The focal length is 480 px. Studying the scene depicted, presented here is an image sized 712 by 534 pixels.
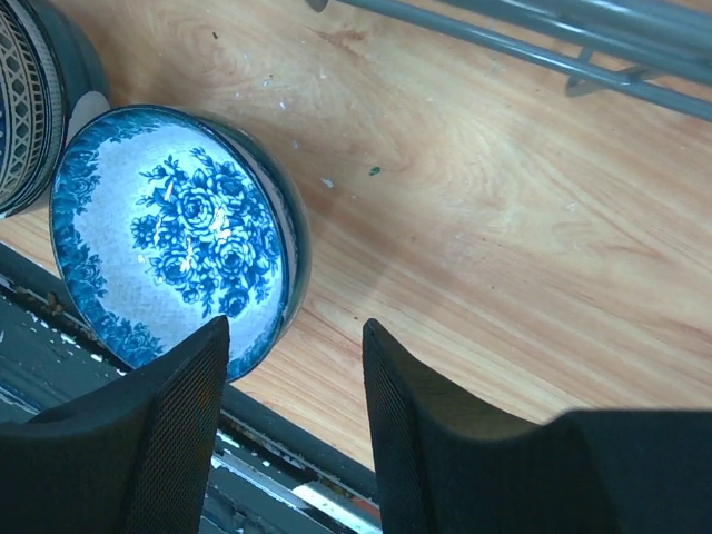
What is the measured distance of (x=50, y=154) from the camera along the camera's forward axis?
7.60 inches

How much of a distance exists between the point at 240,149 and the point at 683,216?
0.680 ft

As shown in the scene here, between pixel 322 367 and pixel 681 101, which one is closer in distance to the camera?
pixel 681 101

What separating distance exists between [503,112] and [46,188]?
0.216m

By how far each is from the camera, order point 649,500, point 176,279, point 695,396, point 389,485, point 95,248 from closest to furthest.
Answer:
point 649,500, point 389,485, point 95,248, point 176,279, point 695,396

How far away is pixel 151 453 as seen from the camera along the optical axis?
77 mm

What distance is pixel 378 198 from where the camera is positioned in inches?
9.90

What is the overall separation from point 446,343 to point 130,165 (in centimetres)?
18.4

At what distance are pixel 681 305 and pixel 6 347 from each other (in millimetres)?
401

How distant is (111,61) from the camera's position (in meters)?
0.249

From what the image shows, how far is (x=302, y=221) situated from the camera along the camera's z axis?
0.681 feet

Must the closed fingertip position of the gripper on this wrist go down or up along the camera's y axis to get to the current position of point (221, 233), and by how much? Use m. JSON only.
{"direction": "up", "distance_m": 0.035}

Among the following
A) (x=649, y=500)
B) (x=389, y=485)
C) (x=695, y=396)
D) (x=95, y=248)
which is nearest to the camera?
(x=649, y=500)

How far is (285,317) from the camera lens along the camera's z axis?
0.654 ft

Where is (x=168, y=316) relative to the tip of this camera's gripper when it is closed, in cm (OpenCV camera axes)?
(-7.4, 0.6, 8.3)

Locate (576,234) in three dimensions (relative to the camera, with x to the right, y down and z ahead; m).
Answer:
(0.108, -0.016, 0.245)

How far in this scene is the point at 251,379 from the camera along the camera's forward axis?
28.7cm

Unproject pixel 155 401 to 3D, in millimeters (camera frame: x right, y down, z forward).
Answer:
(-35, 23, 80)

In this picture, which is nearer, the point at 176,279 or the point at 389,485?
the point at 389,485

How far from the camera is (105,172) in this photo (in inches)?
7.97

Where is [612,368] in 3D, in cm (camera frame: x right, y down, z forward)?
(13.2, 5.3, 26.0)

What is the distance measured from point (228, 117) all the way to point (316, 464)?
0.215 metres

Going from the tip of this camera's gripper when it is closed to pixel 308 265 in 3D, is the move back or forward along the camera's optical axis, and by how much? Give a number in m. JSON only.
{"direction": "forward", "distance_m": 0.069}

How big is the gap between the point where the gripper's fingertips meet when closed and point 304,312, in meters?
0.125

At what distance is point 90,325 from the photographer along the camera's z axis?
0.693ft

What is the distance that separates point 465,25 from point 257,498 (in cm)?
29.9

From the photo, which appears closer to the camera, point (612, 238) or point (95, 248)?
point (95, 248)
